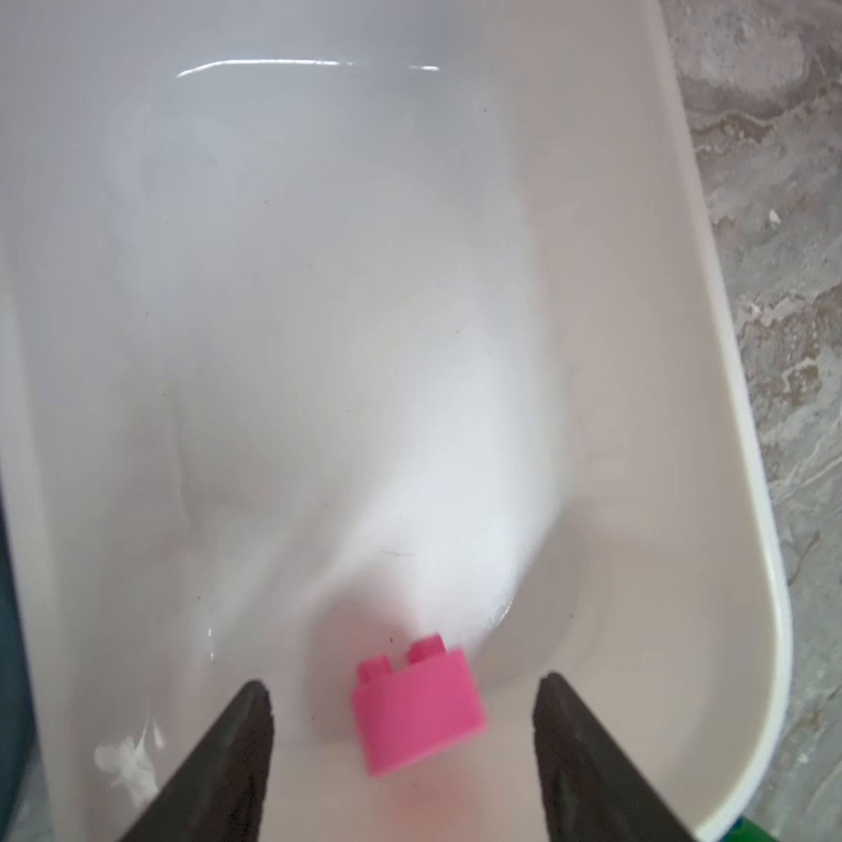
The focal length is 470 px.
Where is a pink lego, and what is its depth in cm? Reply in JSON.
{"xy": [417, 706], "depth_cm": 12.5}
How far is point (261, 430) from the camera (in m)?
0.153
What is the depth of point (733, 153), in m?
0.217
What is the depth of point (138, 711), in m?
0.101
